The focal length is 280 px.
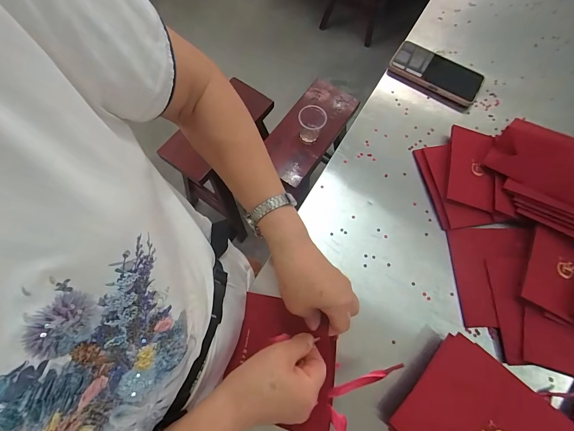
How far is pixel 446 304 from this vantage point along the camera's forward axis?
0.402 metres

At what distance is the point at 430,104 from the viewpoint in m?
0.516

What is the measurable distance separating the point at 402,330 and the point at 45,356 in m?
0.384

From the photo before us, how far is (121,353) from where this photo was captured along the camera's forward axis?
0.203m

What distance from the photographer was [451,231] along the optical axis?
433 millimetres

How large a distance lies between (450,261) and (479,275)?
0.042 m

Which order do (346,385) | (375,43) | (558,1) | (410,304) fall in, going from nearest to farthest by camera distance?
(346,385) → (410,304) → (558,1) → (375,43)

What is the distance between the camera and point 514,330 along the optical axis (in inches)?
15.07

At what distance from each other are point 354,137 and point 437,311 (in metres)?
0.296

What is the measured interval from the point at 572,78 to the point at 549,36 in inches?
4.66

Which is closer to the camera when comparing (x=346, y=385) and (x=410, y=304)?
(x=346, y=385)

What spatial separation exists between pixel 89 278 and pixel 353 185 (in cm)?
37.8

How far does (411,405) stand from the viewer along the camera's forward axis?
0.340m

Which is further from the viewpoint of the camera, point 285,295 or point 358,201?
point 358,201

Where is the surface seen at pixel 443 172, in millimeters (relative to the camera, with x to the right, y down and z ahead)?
(253, -69, 458)

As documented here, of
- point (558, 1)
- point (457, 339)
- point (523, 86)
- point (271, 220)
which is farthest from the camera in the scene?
point (558, 1)

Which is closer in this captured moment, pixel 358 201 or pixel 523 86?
pixel 358 201

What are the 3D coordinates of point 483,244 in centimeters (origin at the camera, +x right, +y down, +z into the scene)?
(29.4, 4.3, 42.5)

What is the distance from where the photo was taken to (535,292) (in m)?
0.395

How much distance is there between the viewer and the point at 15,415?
13.7cm

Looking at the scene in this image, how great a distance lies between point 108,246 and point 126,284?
0.031 metres

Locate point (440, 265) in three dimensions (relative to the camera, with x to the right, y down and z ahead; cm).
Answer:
(22.7, 7.4, 41.9)

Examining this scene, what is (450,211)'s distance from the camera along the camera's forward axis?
0.440m
